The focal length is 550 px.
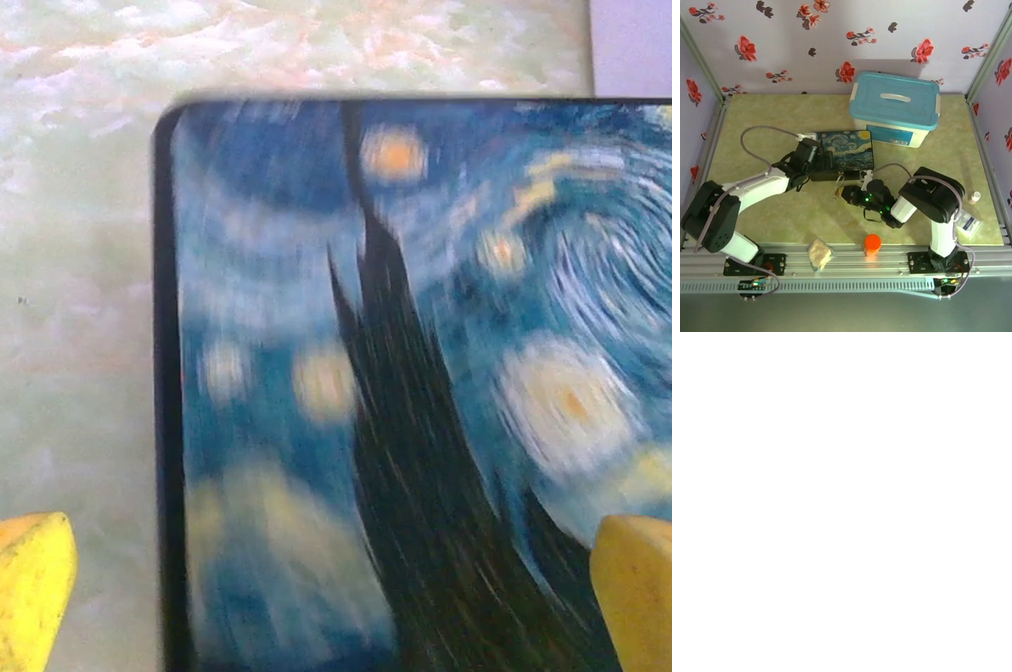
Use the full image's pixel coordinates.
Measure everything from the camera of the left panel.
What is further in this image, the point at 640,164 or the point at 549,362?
the point at 640,164

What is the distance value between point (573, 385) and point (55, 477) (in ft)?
0.525

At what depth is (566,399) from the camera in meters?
0.121

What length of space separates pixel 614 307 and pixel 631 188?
0.122 ft

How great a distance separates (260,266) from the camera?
0.122 meters

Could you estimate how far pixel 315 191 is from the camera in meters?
0.131

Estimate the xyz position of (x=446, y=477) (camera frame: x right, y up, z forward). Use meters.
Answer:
(0.022, -0.028, 0.111)

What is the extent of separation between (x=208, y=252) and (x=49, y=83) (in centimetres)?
17.8

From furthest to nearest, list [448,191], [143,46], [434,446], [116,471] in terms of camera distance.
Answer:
[143,46] > [116,471] > [448,191] > [434,446]

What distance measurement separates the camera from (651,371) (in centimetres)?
12.6

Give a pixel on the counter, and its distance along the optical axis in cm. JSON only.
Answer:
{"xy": [19, 280], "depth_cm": 20.2}

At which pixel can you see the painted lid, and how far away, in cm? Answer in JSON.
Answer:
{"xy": [439, 350], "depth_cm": 12.1}

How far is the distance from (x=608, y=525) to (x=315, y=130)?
4.22 inches

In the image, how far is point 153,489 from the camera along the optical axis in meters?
0.182

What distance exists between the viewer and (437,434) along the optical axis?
11.4cm

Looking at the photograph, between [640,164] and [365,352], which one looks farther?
[640,164]

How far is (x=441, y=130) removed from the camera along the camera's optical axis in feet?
0.469

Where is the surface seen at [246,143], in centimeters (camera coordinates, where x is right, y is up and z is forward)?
(-2.2, 4.7, 13.3)

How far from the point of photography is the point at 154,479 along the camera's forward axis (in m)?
0.183
